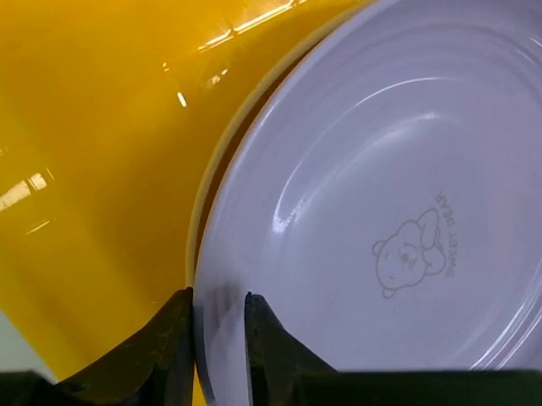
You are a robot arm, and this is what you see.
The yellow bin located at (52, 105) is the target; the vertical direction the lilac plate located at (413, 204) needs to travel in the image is up.
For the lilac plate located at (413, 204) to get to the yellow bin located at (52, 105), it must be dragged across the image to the left.
